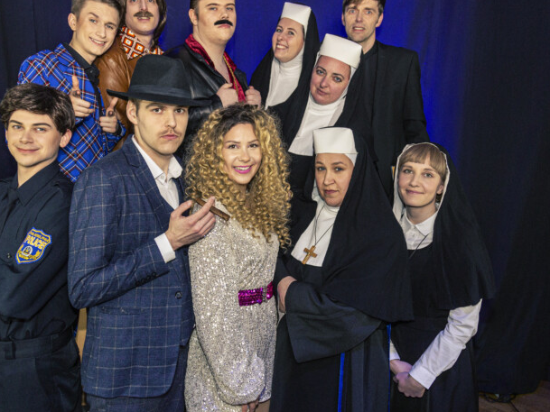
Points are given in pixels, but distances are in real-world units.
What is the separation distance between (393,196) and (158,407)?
6.14 ft

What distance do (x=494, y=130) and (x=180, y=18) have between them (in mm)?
2654

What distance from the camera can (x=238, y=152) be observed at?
2216mm

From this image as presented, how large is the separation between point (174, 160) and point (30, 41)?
7.17ft

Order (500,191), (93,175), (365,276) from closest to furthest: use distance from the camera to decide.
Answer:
(93,175) < (365,276) < (500,191)

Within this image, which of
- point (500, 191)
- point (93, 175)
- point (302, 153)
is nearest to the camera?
point (93, 175)

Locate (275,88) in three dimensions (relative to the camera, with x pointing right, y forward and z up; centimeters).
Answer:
(0, 338, 74)

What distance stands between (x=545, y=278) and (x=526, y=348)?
0.60m

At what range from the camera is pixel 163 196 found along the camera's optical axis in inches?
85.1

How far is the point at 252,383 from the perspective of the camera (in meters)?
2.09

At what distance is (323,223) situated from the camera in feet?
8.52

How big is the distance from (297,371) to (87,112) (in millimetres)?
1655

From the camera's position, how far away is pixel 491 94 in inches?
175

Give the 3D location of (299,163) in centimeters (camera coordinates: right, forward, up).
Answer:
(14, 309, 24)

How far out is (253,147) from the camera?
2267mm

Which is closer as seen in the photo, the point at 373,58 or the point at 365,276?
the point at 365,276

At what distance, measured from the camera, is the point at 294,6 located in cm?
336

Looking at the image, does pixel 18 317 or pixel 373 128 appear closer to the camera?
pixel 18 317

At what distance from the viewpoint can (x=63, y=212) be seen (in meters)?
2.18

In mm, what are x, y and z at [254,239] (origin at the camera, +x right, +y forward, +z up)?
(-89, 2203, -140)

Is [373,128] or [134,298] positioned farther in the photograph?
[373,128]

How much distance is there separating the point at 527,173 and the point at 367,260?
2654mm

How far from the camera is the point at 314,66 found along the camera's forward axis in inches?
127
